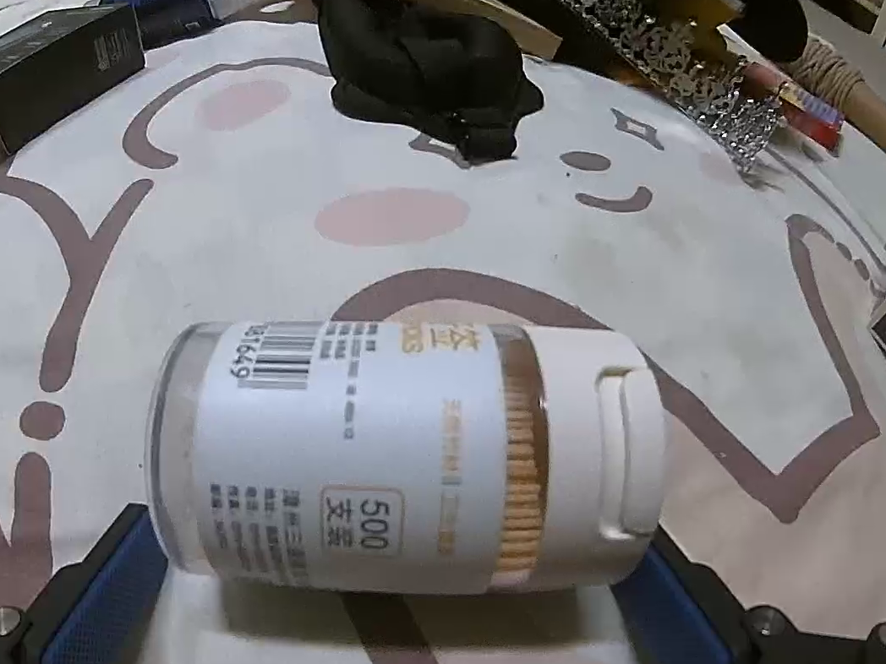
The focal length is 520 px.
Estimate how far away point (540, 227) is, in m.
0.161
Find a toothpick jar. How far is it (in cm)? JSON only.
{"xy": [404, 459], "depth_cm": 7.2}
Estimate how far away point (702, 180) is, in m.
0.187
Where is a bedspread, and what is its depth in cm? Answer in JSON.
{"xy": [235, 223], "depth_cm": 16.1}
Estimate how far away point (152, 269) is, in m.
0.149
